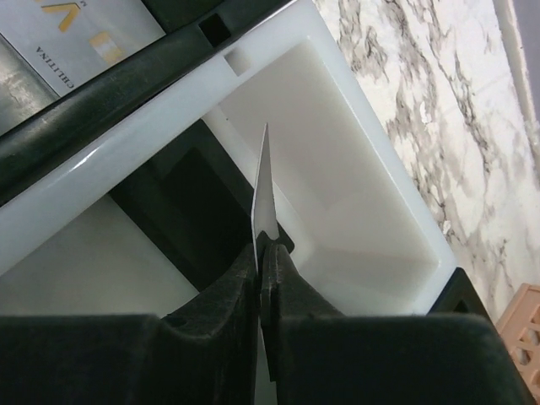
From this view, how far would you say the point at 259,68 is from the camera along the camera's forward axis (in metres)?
0.10

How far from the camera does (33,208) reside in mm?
79

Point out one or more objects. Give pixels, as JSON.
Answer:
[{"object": "thin credit card", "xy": [262, 180]}]

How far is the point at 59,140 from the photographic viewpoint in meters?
0.08

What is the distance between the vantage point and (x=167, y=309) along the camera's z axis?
16.8 cm

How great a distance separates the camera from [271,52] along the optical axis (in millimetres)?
107

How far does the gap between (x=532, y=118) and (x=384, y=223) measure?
28.9 cm

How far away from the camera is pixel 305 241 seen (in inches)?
8.00

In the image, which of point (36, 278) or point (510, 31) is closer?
point (36, 278)

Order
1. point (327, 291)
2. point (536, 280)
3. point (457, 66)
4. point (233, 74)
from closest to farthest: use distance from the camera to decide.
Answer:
point (233, 74) → point (327, 291) → point (457, 66) → point (536, 280)

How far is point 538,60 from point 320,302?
377 millimetres

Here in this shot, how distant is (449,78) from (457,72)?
1.3 cm

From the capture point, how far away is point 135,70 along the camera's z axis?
0.293 feet

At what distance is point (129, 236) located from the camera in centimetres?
16.0

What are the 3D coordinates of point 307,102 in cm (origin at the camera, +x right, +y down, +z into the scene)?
(1.4, -3.6, 13.3)

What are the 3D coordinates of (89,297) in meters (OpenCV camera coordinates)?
(-0.075, 0.039, 0.153)

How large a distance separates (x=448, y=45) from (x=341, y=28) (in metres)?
0.11
